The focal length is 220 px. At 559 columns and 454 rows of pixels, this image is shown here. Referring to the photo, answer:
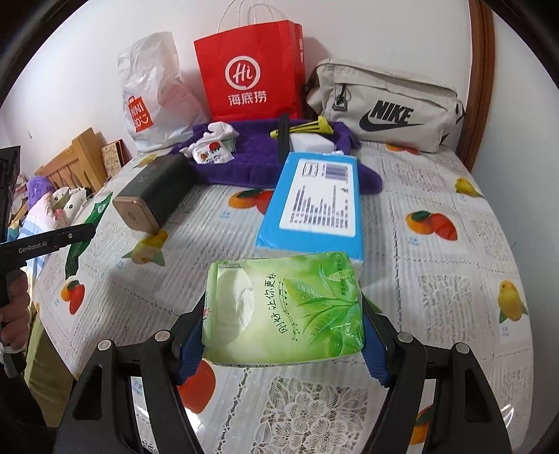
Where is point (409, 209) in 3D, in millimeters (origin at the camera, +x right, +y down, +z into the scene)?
(175, -39, 263)

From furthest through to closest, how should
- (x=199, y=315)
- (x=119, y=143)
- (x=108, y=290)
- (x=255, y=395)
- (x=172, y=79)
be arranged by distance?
1. (x=119, y=143)
2. (x=172, y=79)
3. (x=108, y=290)
4. (x=255, y=395)
5. (x=199, y=315)

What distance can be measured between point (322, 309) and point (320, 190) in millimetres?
140

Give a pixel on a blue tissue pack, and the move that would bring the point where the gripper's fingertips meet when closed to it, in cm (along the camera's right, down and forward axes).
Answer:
(318,203), offset (3.0, -6.8, 6.6)

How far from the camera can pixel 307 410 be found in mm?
125

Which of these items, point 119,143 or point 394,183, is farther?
point 119,143

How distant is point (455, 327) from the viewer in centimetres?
14.9

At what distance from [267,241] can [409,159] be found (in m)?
0.36

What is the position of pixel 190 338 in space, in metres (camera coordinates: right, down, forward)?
(-0.038, 0.041, 0.074)

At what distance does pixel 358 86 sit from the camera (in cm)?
34.0

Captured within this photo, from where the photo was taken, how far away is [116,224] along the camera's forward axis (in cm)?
29.9

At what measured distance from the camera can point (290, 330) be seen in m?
0.09

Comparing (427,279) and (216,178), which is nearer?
(427,279)

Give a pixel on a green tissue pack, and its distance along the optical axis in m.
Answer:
(283,311), 0.093 m

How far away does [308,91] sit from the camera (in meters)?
0.43

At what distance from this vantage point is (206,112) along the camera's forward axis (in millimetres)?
493

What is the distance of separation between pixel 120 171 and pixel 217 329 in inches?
24.32

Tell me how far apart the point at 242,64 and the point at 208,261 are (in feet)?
1.38

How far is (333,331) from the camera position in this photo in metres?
0.09
